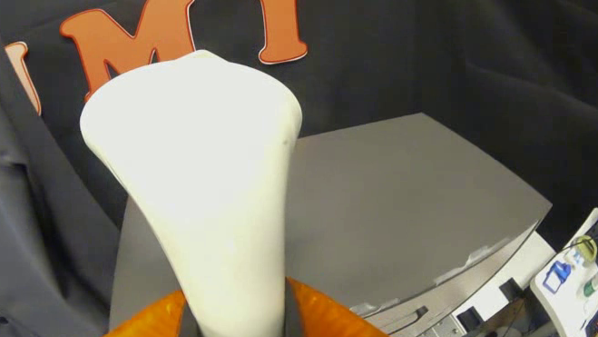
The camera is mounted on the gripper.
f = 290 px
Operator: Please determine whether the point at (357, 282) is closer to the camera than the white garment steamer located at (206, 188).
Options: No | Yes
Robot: No
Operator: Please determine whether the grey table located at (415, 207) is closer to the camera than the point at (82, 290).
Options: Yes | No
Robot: No
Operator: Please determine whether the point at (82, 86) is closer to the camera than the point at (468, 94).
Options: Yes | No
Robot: Yes
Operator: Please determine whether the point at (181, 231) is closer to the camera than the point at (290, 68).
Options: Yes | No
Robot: Yes
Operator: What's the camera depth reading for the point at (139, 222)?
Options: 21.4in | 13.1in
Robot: 13.1in
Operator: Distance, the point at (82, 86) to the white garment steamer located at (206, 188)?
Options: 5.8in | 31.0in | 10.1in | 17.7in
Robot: 31.0in
